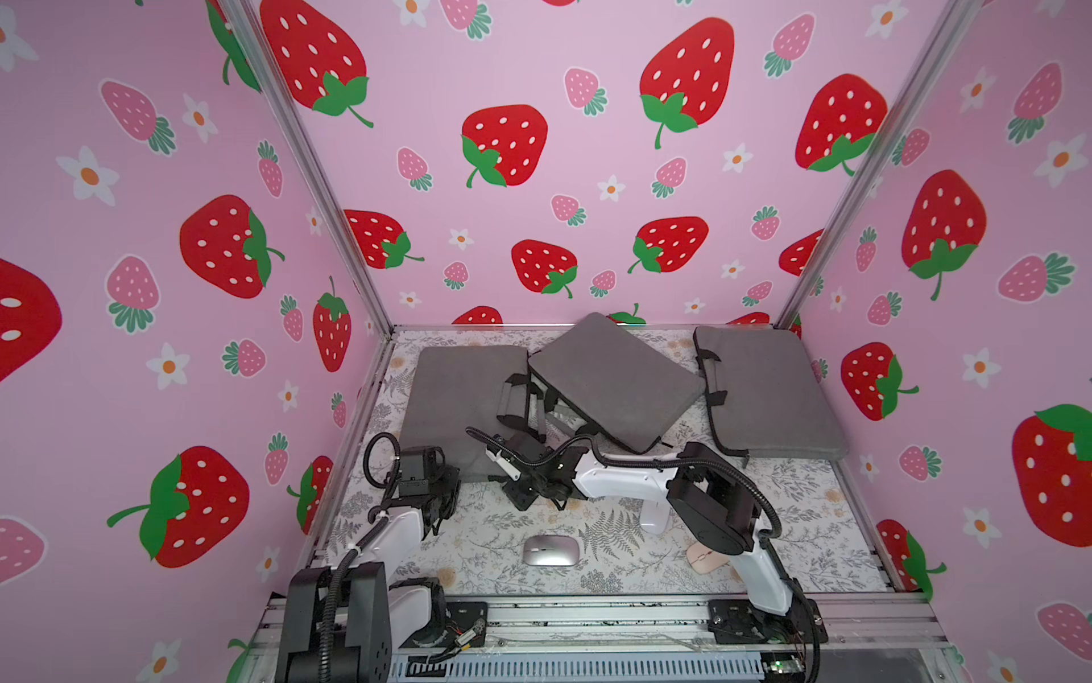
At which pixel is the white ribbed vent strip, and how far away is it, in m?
(745, 666), 0.718 m
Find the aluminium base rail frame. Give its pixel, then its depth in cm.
(523, 626), 76.8 cm
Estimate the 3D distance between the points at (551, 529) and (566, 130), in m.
0.829
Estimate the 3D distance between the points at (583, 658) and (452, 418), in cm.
56.4
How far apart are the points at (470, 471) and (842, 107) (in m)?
1.068
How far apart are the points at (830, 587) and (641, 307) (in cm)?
79.4
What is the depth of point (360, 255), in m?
1.069
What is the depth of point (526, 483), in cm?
77.6
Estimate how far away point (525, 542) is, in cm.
84.8
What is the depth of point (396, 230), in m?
1.027
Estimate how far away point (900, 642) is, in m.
0.731
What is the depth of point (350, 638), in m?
0.415
